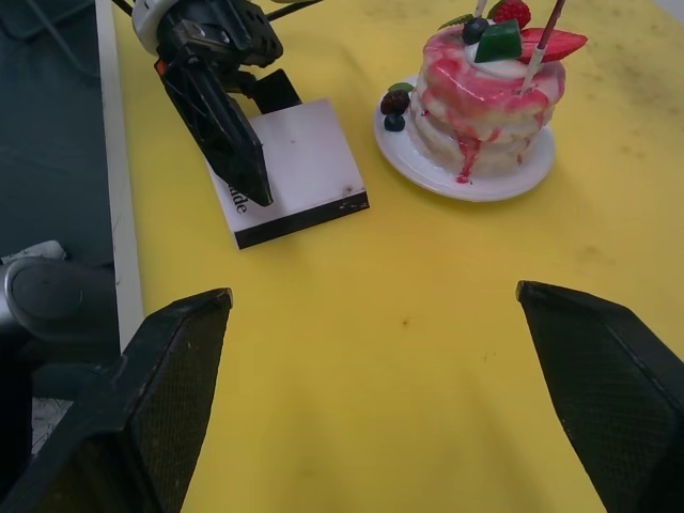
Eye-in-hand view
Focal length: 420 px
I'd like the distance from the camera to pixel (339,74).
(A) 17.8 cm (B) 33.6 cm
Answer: (B)
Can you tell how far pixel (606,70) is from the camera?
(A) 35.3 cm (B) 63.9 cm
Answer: (A)
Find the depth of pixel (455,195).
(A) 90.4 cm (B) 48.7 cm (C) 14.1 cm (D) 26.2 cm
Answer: (D)
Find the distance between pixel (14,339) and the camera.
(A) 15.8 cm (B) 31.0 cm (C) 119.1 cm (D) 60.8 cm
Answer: (B)
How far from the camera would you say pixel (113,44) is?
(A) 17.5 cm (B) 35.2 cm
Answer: (B)
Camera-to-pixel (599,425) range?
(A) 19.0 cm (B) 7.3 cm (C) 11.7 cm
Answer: (B)
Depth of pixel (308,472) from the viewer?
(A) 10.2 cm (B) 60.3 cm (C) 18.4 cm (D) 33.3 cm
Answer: (C)
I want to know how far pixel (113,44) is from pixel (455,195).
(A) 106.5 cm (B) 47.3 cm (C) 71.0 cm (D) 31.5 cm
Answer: (D)
